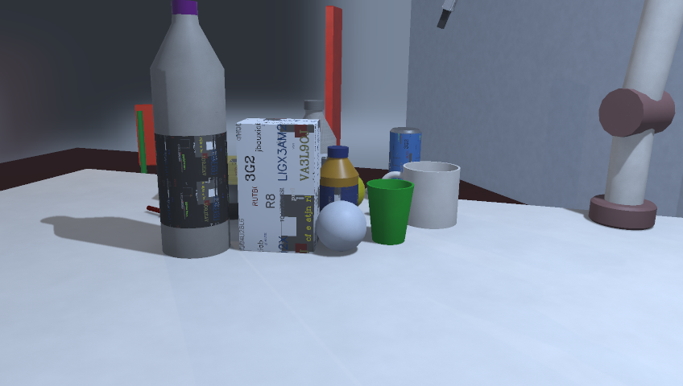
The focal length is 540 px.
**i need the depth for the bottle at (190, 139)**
64.4 centimetres

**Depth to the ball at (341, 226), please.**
67.7 centimetres

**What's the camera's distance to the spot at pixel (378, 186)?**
76.9 centimetres

